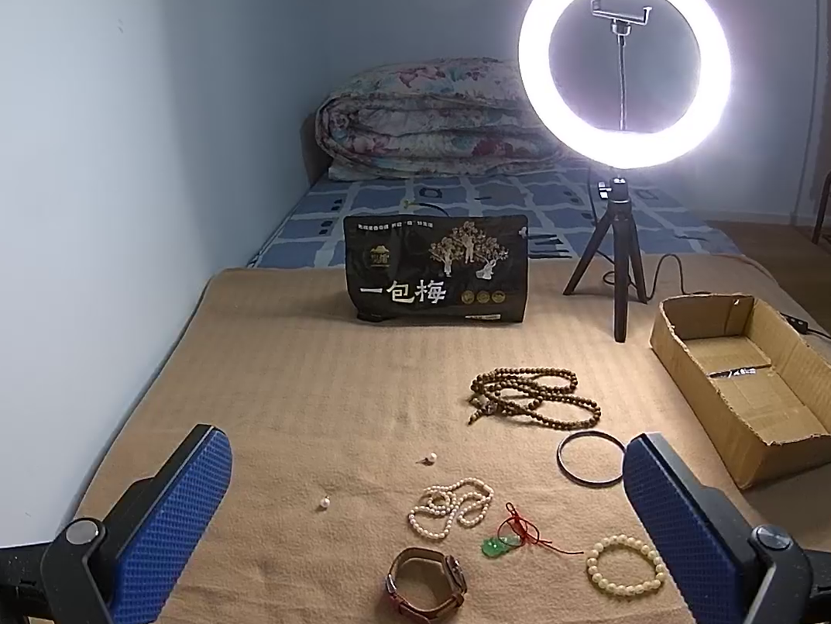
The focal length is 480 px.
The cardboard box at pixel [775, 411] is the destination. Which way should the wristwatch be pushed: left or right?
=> Right.
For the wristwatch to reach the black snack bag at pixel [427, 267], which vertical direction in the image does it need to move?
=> Up.
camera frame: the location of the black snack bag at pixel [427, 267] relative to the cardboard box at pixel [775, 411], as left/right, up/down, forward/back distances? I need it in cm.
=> Left by 39.1 cm, up by 16.6 cm and forward by 19.4 cm.
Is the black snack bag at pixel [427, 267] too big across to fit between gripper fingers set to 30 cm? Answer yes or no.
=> No.
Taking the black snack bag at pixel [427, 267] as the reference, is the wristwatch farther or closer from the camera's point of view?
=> Closer.
